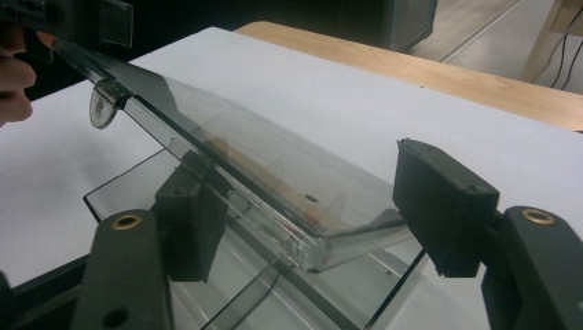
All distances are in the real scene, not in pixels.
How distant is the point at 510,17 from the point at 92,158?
8.704 ft

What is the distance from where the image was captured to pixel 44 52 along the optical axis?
198mm

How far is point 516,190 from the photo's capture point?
212 millimetres

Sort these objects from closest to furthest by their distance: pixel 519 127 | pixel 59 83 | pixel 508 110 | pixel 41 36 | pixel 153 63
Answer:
pixel 41 36, pixel 519 127, pixel 508 110, pixel 153 63, pixel 59 83

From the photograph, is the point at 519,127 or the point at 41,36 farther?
the point at 519,127

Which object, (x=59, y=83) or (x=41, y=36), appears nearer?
(x=41, y=36)

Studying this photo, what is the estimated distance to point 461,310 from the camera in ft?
0.526

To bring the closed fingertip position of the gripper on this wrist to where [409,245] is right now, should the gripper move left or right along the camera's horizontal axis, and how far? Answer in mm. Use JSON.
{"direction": "right", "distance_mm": 66}

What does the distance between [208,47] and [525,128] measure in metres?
0.427

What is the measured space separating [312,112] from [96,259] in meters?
0.274

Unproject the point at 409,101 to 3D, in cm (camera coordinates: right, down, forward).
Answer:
(12.1, -6.5, 30.6)

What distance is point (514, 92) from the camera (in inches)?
12.95

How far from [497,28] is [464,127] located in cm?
223.6

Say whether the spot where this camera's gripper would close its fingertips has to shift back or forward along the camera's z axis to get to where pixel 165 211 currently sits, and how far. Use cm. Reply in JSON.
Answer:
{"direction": "back", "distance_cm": 4.3}

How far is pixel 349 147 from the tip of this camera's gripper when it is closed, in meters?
0.160

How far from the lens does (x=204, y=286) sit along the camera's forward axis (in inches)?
7.36

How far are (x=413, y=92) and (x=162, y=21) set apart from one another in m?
0.678

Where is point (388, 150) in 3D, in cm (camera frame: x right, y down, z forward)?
(8.4, -1.2, 25.7)

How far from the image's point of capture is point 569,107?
299 mm

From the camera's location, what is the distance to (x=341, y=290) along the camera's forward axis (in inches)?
6.86

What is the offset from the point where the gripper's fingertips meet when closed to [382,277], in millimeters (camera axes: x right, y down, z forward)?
(46, 60, 65)

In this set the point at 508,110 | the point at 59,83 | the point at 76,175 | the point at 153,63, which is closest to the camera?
the point at 76,175

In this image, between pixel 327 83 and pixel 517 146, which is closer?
pixel 517 146

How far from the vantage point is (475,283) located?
6.67 inches

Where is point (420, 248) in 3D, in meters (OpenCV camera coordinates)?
(0.081, 0.052, 0.187)

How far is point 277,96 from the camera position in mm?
341

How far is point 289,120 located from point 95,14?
0.187 meters
